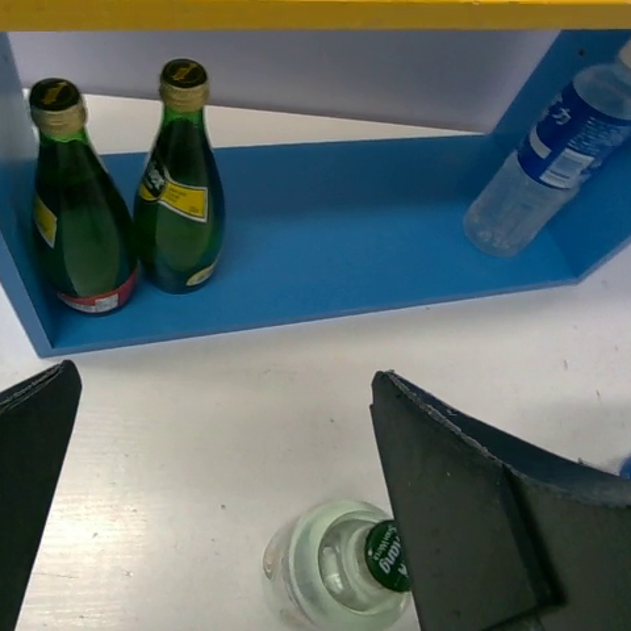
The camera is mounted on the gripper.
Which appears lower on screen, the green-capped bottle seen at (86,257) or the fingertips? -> the fingertips
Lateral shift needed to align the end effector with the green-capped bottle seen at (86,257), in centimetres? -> 10.5 left
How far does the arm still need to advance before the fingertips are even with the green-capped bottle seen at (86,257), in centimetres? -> 17.4
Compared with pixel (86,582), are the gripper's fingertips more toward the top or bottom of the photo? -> top
